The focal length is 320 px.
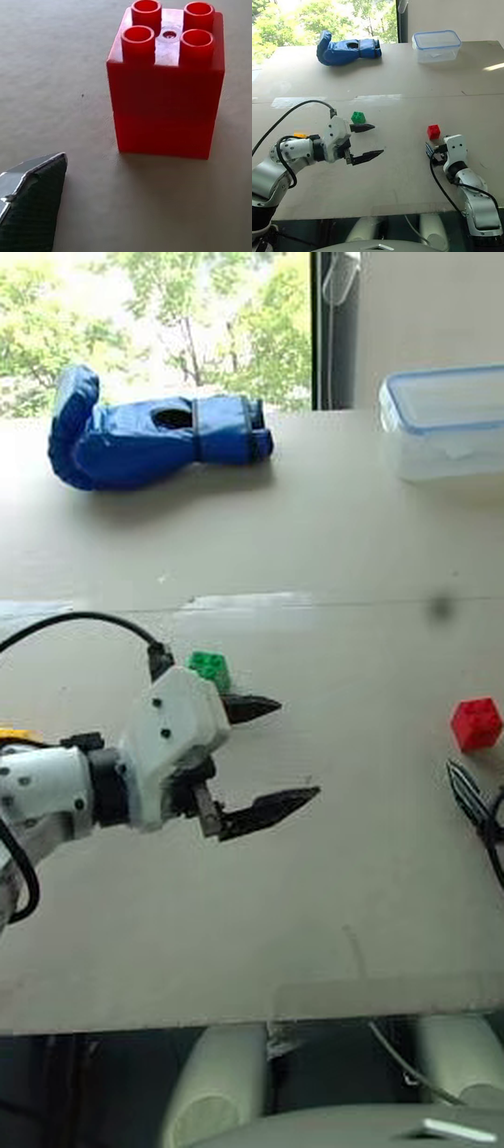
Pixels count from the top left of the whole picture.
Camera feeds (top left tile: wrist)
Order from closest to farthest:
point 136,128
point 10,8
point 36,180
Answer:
1. point 36,180
2. point 136,128
3. point 10,8

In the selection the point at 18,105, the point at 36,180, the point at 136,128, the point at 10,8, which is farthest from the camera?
the point at 10,8

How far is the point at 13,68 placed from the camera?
14.4 centimetres

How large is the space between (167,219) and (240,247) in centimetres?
2.2

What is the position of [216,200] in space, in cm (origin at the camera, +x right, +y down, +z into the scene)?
(2.8, 2.3, 9.6)

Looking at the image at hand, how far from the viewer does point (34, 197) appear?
0.257 ft

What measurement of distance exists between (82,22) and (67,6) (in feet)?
0.06

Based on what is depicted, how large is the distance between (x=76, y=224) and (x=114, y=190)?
0.02 m

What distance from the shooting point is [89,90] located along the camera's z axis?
0.434 feet

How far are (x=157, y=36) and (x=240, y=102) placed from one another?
1.96 inches

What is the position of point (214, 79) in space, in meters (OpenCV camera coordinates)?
(0.024, -0.012, 0.085)

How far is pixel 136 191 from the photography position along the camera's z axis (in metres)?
0.10

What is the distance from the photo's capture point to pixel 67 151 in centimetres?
11.3

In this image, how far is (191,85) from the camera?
8.7 cm

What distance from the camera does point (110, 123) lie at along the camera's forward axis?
0.394 ft

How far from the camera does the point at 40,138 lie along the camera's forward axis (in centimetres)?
11.7

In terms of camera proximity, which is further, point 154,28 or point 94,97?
point 94,97

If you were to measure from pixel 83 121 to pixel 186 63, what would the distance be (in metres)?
0.05

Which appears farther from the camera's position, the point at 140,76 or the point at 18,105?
the point at 18,105

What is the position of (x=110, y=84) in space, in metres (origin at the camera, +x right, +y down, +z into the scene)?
(-0.004, -0.012, 0.092)

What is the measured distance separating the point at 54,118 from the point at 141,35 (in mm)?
51

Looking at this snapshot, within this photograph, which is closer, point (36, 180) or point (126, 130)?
point (36, 180)

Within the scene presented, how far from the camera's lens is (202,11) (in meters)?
0.09
